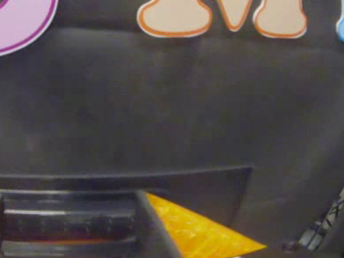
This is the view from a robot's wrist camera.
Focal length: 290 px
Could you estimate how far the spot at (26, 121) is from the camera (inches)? 13.5 inches, roughly.
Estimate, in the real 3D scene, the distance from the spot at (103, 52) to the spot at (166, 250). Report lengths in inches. It's about 11.6 inches.
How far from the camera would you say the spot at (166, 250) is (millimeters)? I'd say 106 millimeters.
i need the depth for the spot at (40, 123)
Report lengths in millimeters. About 351 millimeters.
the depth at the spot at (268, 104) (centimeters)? About 46.7 centimeters.
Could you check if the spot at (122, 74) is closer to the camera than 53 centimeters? Yep
